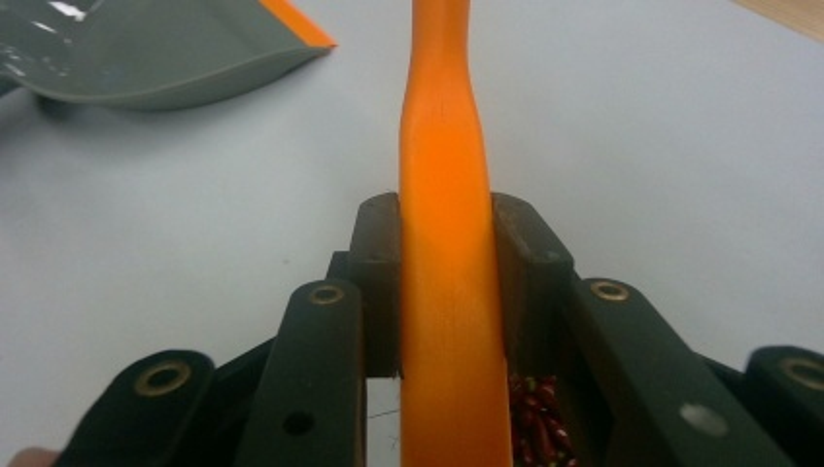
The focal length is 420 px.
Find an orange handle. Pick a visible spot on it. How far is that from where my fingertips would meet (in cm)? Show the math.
Where the fingertips would meet: pixel (444, 257), depth ≈ 11.2 cm
Orange handle: pixel (453, 386), depth ≈ 8.1 cm
Ahead = object depth - fingertip depth = 8.1 - 11.2 = -3.1 cm
Right of the fingertips ≈ -0.1 cm
Down from the fingertips ≈ 2.3 cm
Total distance = sqrt(ahead^2 + right^2 + down^2) = sqrt((-3.1)^2 + (-0.1)^2 + 2.3^2) = 3.9 cm
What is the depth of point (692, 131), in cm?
21.3
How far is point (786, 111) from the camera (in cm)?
21.4
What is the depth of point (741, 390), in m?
0.06
